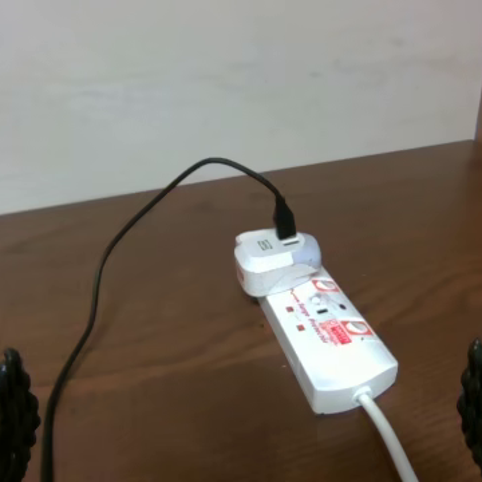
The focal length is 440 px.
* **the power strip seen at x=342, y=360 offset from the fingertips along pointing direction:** 15.6 centimeters.
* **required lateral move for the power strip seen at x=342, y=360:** Right.
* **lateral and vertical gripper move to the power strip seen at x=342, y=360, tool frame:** Right 6.7 centimeters; down 12.1 centimeters.
